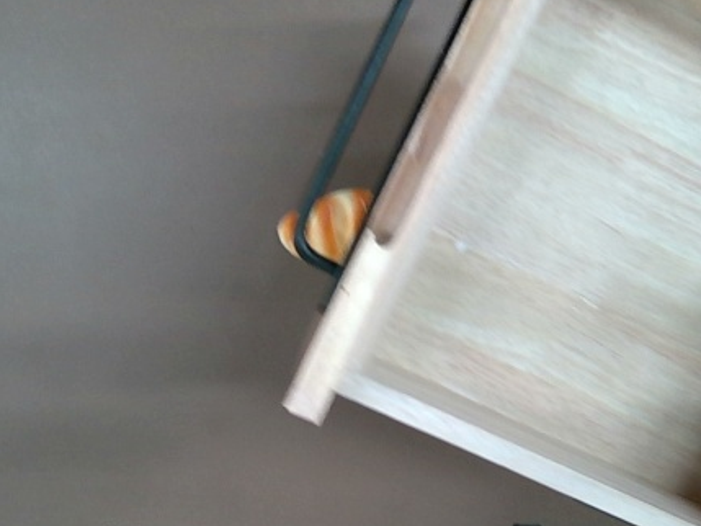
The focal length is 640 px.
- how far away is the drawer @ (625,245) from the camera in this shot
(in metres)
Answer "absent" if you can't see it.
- about 0.385 m
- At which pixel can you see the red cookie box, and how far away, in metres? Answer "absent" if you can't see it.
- absent
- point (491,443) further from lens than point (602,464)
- nope
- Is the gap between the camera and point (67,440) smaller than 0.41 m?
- nope
